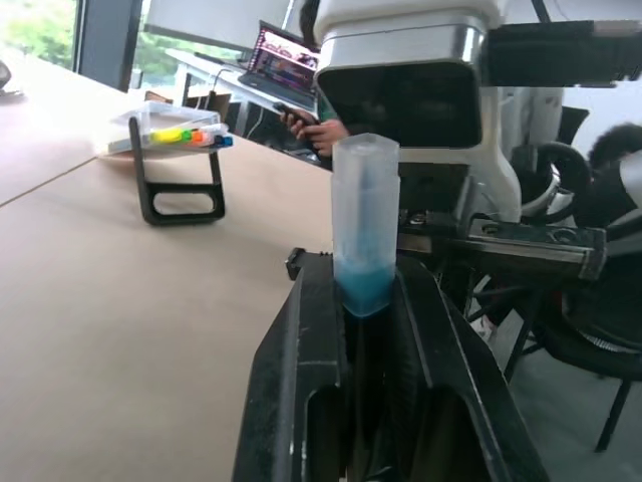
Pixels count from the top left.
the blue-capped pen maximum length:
33 millimeters
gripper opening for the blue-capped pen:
12 millimeters
